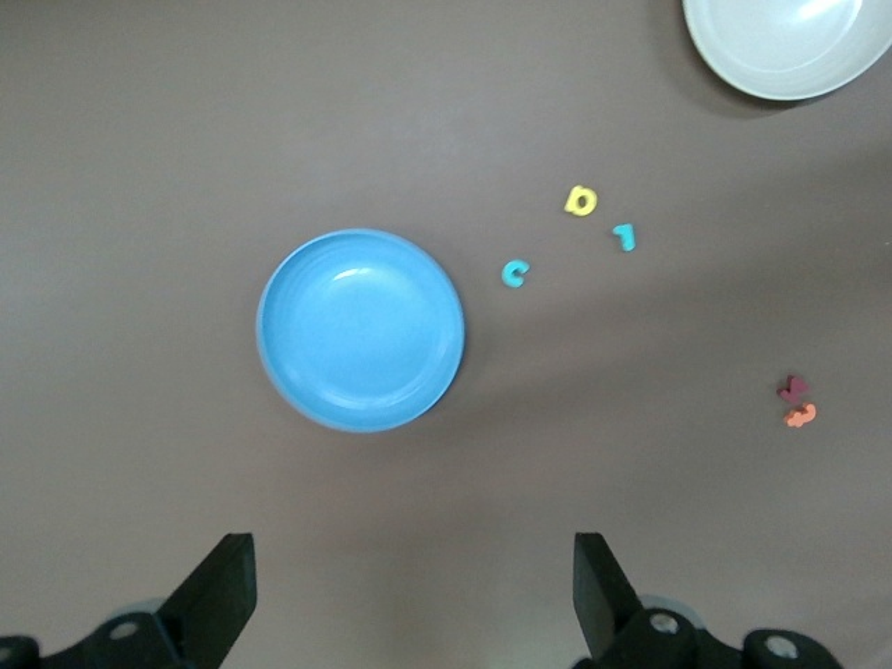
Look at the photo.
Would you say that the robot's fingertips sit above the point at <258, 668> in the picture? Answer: yes
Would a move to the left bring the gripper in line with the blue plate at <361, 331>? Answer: yes
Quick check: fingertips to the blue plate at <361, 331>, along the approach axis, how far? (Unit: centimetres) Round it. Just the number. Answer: 38
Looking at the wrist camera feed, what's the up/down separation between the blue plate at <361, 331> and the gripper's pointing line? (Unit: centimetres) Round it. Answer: 4 up
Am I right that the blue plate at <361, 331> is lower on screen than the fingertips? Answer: no
